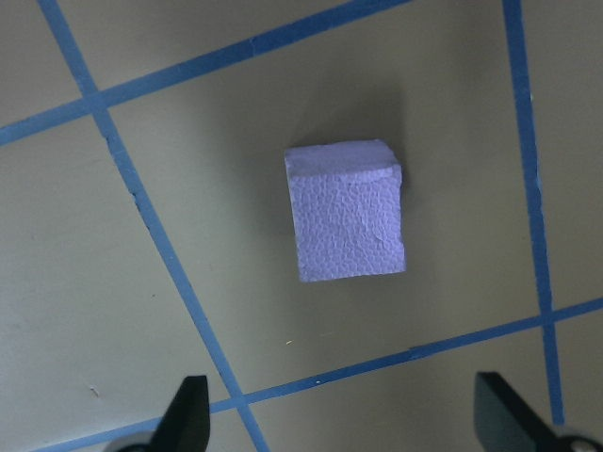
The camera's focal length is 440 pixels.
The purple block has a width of 5 cm.
